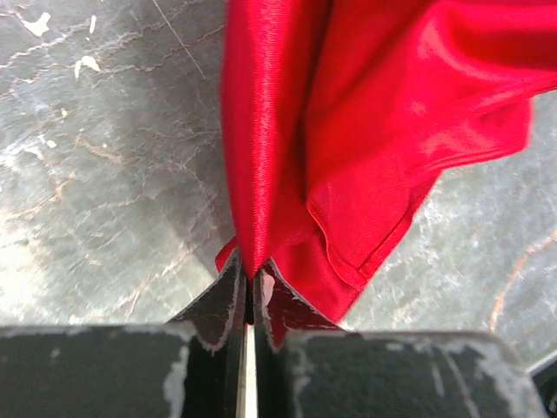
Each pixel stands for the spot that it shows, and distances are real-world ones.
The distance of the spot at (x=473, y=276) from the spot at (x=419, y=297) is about fifty-eight millimetres.
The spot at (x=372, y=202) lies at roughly two hundred fifty-two millimetres from the camera.
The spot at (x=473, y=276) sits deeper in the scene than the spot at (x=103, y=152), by one hundred thirty-four millimetres.
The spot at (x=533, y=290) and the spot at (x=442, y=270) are one hundred twenty millimetres apart.
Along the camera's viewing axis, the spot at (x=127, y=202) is one hundred eighty-nine millimetres out.
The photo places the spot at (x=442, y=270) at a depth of two hundred ninety-seven millimetres.
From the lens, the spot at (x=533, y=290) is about three hundred fifty-two millimetres away.
